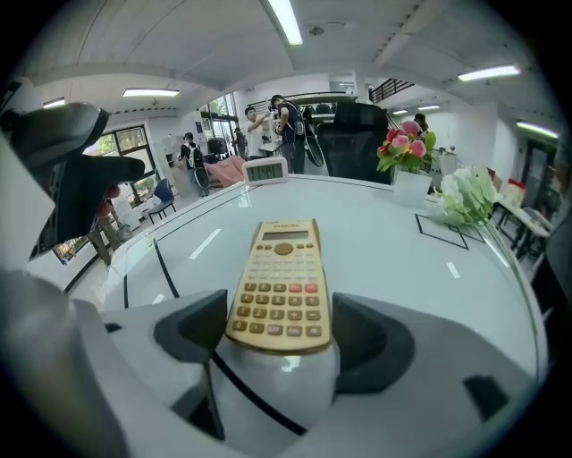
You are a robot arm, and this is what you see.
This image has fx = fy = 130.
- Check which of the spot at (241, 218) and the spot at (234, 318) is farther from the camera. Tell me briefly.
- The spot at (241, 218), I'd say.
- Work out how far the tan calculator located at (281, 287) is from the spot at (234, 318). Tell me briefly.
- Roughly 40 millimetres.
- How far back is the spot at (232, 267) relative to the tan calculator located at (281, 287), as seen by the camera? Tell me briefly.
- 56 millimetres, approximately.
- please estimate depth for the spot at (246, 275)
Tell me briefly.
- 105 millimetres, roughly.
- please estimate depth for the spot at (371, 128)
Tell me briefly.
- Maybe 584 millimetres.
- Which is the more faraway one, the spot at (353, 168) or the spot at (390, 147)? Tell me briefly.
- The spot at (353, 168) sits farther back.
